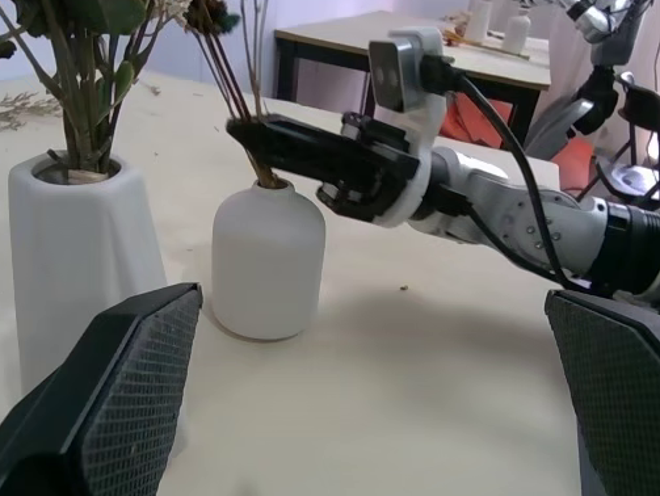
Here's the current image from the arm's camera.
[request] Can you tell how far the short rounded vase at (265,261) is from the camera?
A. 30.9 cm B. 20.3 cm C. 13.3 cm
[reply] A. 30.9 cm
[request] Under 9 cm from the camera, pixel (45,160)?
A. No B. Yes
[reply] A. No
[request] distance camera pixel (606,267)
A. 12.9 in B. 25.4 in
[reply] A. 12.9 in
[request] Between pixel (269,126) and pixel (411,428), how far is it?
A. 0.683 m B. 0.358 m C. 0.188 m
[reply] C. 0.188 m
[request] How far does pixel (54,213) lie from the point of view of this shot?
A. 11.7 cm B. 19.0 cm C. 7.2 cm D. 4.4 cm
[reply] B. 19.0 cm
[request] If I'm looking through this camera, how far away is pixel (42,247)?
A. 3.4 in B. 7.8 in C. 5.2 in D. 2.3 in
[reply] B. 7.8 in
